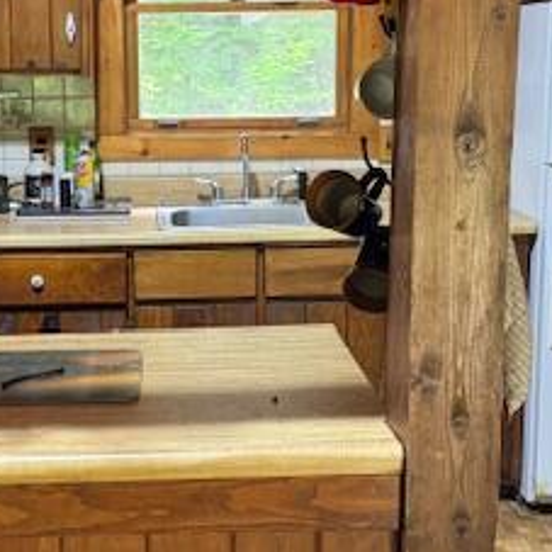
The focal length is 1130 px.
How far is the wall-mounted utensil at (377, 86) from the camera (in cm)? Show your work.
Edge pixels: (387, 51), (383, 121)
Actual span ~ 10.3 cm
Span in the image = sqrt((387 - 383)**2 + (121 - 51)**2) = 70 px
Distance = focal length * actual span / span in the image = 1130 * 10.3 / 70 = 166.3 cm
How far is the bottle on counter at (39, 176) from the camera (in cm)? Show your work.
Edge pixels: (42, 150), (39, 208)
Actual span ~ 19.1 cm
Span in the image = sqrt((42 - 39)**2 + (208 - 150)**2) = 58 px
Distance = focal length * actual span / span in the image = 1130 * 19.1 / 58 = 372.1 cm
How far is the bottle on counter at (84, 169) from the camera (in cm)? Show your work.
Edge pixels: (85, 139), (87, 208)
Actual span ~ 22.4 cm
Span in the image = sqrt((87 - 85)**2 + (208 - 139)**2) = 69 px
Distance = focal length * actual span / span in the image = 1130 * 22.4 / 69 = 366.8 cm
